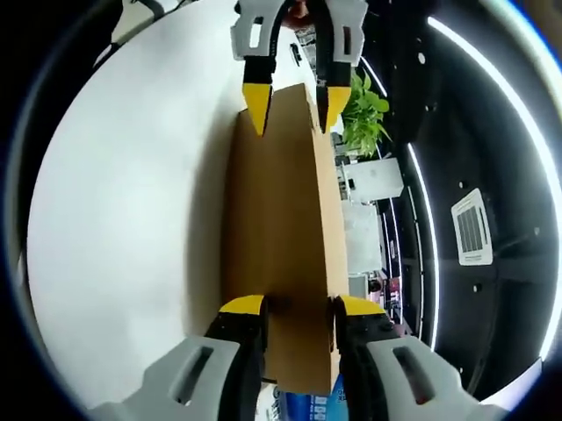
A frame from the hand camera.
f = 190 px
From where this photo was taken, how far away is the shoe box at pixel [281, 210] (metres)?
0.136
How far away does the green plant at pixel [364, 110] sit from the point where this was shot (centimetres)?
61.3
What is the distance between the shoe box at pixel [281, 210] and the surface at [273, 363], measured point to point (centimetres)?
11.8
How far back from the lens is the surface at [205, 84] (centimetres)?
14.7
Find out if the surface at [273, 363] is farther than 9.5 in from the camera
no
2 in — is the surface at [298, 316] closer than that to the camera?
no
